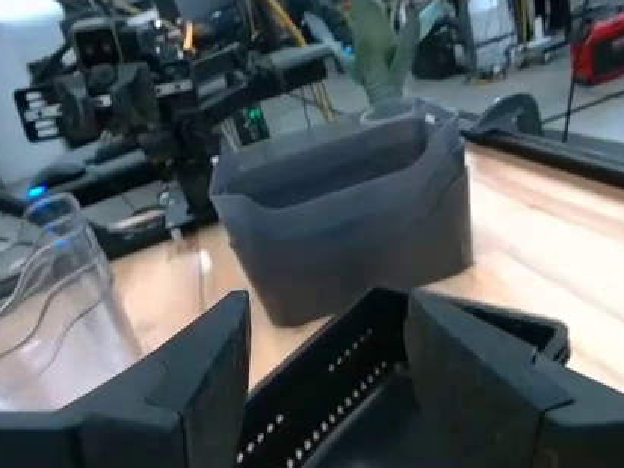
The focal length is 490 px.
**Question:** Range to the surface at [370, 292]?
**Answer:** 30.0 centimeters

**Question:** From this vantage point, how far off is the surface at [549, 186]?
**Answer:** 48.7 centimeters

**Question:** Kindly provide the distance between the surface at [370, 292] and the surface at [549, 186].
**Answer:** 28.3 centimeters

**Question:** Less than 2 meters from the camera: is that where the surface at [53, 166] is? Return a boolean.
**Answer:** True

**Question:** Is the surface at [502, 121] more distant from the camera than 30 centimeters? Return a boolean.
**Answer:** True

